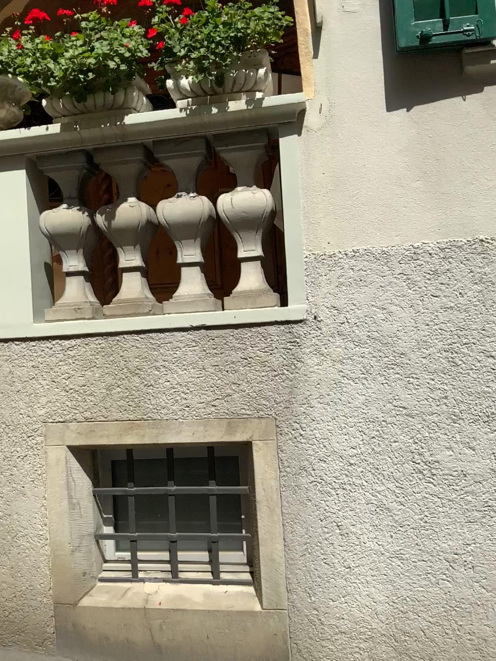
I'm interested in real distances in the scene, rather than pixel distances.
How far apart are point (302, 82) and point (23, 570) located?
246 cm

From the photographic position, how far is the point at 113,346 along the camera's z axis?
244 cm

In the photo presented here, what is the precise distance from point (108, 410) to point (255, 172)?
1239 millimetres

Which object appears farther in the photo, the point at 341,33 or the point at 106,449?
the point at 106,449

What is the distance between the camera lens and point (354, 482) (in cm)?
225

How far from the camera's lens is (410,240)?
2.24 m

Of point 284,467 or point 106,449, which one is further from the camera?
point 106,449

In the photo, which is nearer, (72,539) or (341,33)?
(341,33)

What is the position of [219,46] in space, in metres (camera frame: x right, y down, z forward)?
(-0.12, -1.17, 2.28)

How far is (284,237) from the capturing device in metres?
2.34

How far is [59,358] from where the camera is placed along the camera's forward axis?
2.48m

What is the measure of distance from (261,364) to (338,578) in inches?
36.6

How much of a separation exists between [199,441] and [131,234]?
95 cm

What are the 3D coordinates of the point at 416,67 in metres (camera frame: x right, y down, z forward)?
(0.68, -1.06, 2.24)

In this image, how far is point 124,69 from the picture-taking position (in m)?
2.31

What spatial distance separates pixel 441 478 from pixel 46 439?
1.70 meters

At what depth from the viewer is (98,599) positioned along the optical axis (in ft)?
8.00

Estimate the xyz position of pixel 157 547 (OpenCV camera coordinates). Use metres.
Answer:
(-0.43, 1.02, 2.58)

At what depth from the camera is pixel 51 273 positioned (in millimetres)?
2570

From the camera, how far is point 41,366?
249cm

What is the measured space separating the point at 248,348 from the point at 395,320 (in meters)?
0.62
